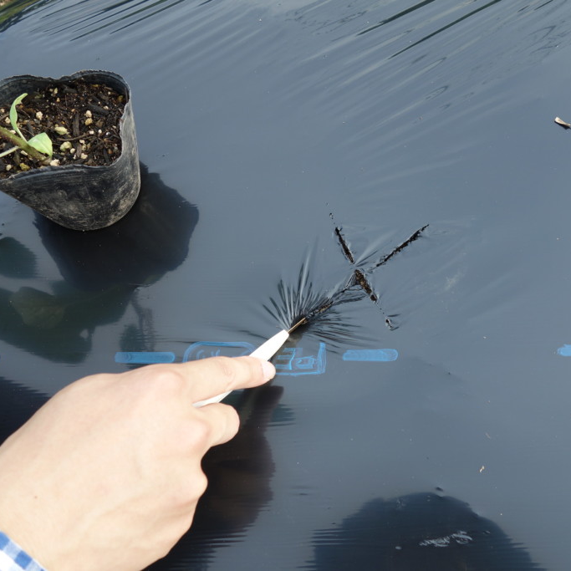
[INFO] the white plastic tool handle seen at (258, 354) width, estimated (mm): 9
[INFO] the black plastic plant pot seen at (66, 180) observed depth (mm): 332
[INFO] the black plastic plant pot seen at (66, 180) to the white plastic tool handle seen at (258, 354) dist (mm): 138
